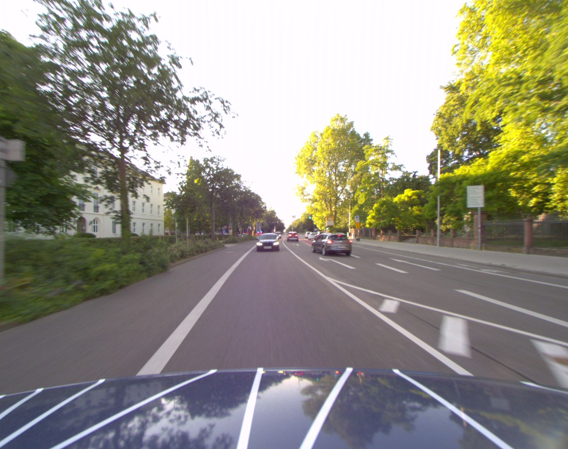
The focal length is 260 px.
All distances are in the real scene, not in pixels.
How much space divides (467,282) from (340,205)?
57.3 meters

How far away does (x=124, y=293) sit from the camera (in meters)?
7.33

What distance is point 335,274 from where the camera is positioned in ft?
33.0

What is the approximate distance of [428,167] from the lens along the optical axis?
168 ft

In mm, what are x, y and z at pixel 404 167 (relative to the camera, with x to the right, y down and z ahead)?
(21539, -10343, 50894)

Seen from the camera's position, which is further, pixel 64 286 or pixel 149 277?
pixel 149 277

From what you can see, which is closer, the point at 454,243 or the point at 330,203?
the point at 454,243

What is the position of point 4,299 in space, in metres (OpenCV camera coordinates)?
(-5.24, 1.39, 4.41)

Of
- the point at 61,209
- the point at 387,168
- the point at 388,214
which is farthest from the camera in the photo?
the point at 387,168

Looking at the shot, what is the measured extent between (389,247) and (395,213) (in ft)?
39.1

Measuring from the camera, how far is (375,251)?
22.1 meters

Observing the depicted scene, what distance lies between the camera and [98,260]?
6.92 meters

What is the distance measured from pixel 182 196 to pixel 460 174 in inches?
843

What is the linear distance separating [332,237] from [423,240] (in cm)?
1629

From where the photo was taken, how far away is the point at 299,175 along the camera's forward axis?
6800 cm

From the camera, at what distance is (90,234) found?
29.5 metres

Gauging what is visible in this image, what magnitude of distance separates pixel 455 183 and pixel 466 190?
2.33 metres

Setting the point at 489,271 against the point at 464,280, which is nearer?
the point at 464,280

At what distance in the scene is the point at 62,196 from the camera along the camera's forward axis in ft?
43.4

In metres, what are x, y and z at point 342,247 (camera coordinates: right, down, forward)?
(3.28, 1.38, 15.58)

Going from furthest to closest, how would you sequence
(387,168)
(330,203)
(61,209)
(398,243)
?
(330,203) > (387,168) > (398,243) > (61,209)

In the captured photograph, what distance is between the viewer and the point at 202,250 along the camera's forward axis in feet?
65.1

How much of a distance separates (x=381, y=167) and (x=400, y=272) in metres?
39.1
